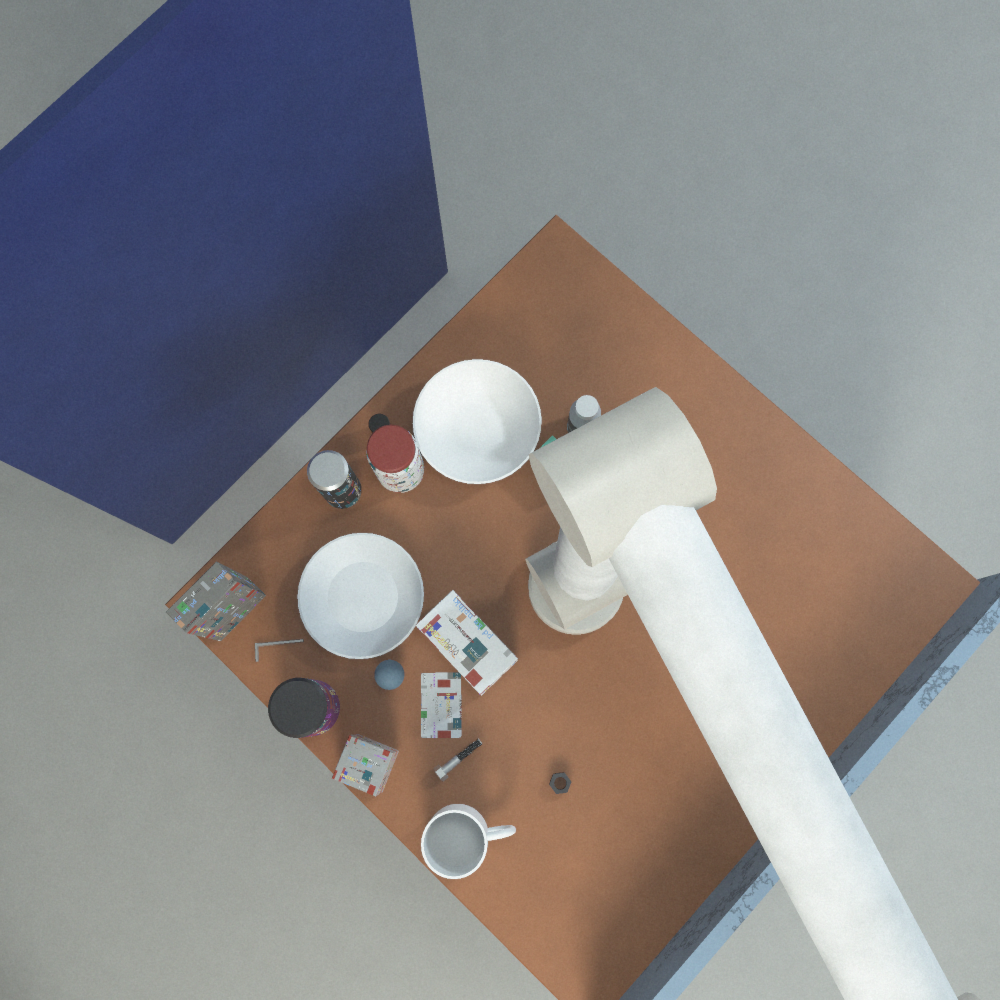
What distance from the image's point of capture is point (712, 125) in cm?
235.2

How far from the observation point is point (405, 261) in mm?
2062

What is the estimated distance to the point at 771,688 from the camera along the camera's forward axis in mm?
781

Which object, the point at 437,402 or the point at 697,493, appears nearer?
the point at 697,493

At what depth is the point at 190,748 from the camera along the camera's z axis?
210.7cm

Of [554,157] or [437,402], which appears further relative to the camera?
[554,157]

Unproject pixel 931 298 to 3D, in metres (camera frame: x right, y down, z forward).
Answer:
(0.911, -0.426, 2.271)

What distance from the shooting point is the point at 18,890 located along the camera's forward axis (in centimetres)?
205.9

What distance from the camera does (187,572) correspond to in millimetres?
2174

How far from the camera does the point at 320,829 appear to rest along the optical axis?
2.076 metres

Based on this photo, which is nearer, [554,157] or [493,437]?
[493,437]

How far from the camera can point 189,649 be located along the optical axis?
2.144 metres

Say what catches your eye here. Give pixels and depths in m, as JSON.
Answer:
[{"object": "can", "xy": [334, 479], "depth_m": 1.366}, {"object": "jar", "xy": [395, 458], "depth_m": 1.373}]

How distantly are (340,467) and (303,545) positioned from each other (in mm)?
171

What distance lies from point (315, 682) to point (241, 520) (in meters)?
0.912

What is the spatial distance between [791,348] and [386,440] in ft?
3.876

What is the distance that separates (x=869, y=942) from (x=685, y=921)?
2.154 feet

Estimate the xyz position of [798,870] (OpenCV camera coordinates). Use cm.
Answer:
(21.7, 26.9, 78.2)
